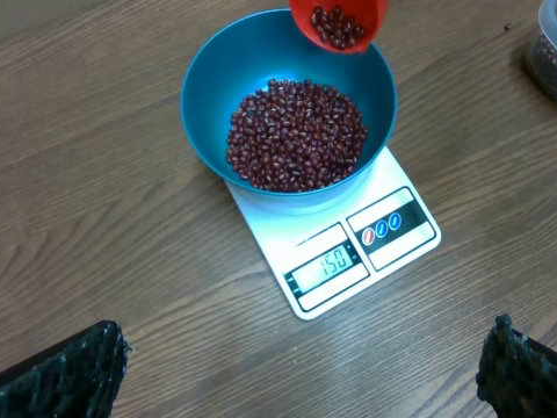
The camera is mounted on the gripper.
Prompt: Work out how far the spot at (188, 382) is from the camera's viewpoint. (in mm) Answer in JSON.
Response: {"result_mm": 328}

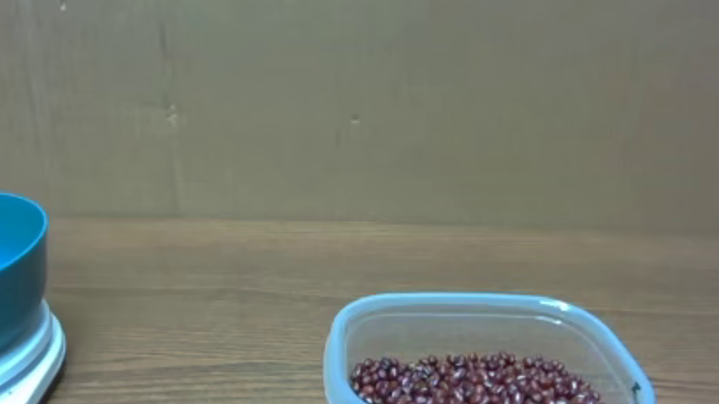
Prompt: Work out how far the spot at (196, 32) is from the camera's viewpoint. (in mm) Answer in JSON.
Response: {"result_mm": 558}

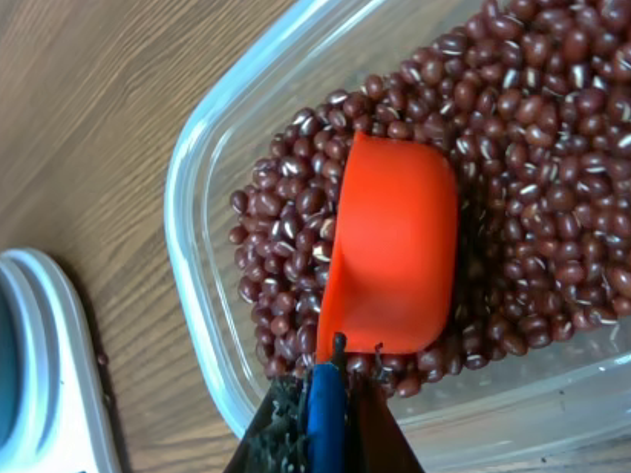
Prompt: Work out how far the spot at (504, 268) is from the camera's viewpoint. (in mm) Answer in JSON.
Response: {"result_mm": 128}

